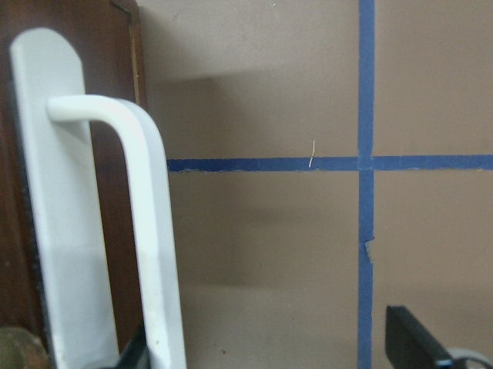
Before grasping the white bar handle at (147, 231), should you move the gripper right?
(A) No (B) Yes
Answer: A
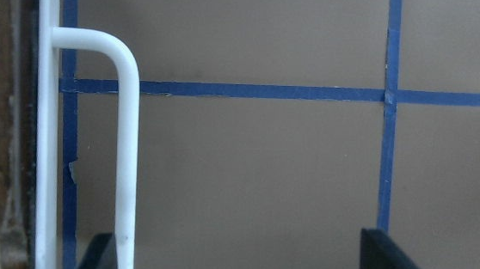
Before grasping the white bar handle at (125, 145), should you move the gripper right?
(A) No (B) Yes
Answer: A
